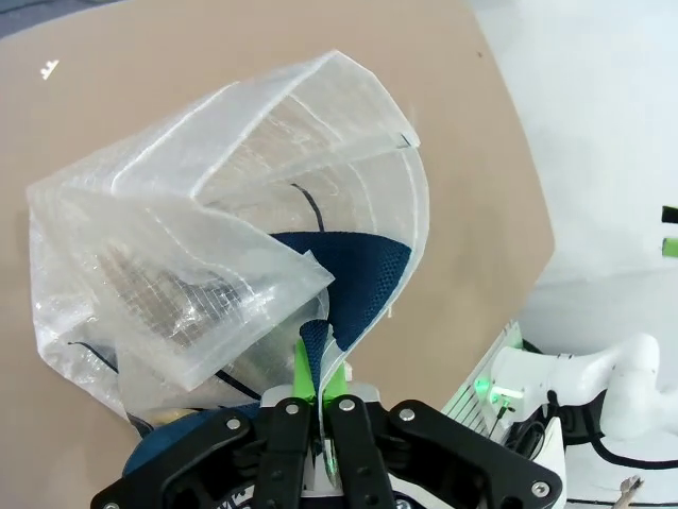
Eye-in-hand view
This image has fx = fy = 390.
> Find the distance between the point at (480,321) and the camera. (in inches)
21.6 inches
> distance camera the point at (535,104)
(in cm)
113.7 centimetres
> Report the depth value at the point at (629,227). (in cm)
99.7 centimetres
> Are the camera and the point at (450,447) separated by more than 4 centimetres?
Yes
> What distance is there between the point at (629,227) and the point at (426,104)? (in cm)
95.9 centimetres
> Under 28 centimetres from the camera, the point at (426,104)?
No
